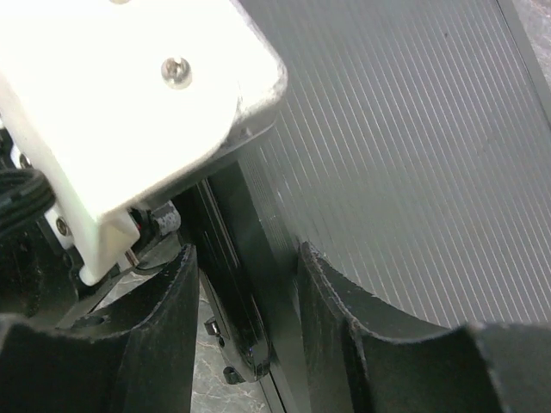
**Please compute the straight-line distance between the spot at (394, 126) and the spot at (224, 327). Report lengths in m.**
0.128 m

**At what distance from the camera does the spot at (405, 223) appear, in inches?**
7.4 in

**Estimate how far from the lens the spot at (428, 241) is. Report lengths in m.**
0.192 m

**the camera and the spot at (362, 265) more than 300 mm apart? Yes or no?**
no

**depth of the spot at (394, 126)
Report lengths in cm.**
19.1 cm

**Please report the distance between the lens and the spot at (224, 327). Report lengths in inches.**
6.6 in

